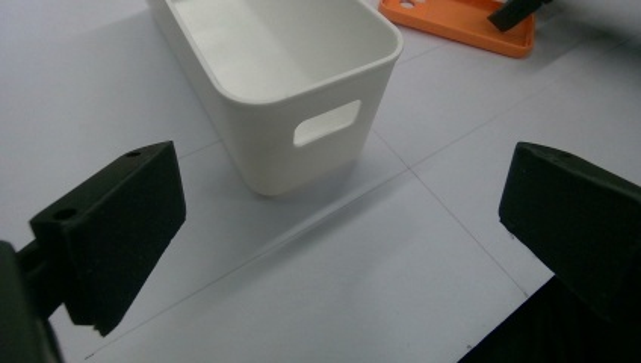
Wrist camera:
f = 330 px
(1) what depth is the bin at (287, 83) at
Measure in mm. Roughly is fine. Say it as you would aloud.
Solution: Two hundred seventy-four millimetres.
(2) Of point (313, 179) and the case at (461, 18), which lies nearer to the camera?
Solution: Point (313, 179).
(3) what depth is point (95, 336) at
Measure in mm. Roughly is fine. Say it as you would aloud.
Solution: One hundred sixty-nine millimetres.
